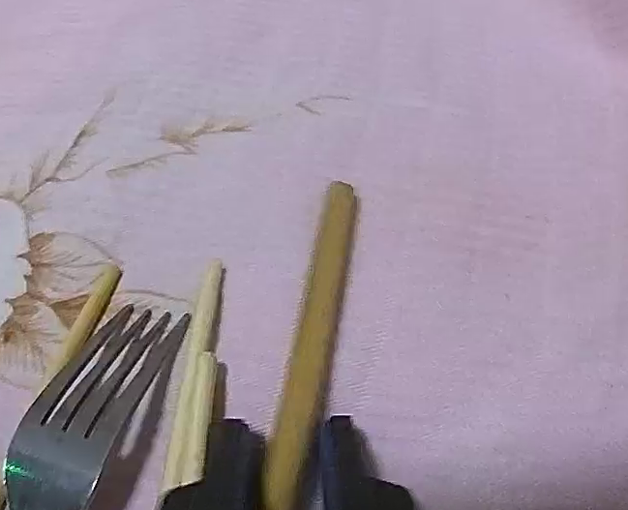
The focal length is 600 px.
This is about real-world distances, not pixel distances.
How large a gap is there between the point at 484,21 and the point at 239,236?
4.28 inches

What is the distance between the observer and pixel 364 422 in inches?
4.63

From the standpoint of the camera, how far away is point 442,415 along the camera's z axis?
11.6 centimetres

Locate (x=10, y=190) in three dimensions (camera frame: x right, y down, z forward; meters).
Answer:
(-0.097, -0.022, 0.173)

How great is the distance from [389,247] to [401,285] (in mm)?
11

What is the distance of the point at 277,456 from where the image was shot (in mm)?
112

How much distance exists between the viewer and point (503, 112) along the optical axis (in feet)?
0.521

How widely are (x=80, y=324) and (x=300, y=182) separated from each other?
6.9cm

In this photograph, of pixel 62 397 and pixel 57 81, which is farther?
pixel 57 81

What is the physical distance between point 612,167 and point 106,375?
0.137 metres

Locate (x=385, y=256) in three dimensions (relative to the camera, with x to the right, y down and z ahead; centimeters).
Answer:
(1.7, 0.0, 14.0)

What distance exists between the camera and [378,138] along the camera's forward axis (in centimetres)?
16.1

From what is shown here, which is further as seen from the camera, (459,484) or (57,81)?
(57,81)

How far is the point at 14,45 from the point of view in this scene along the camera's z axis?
22.5 cm

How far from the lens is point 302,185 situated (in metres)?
0.157

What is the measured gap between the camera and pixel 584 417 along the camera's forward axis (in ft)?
0.358

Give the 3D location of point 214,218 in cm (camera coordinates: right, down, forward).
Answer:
(-2.6, -1.0, 15.6)

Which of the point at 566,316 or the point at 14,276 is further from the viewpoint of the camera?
the point at 14,276

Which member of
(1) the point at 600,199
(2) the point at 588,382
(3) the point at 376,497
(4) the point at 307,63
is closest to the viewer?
(3) the point at 376,497

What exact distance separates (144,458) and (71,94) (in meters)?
0.137

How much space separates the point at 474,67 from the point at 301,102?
5.4cm

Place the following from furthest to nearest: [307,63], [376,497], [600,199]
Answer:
1. [307,63]
2. [600,199]
3. [376,497]

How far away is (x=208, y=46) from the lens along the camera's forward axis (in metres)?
0.197
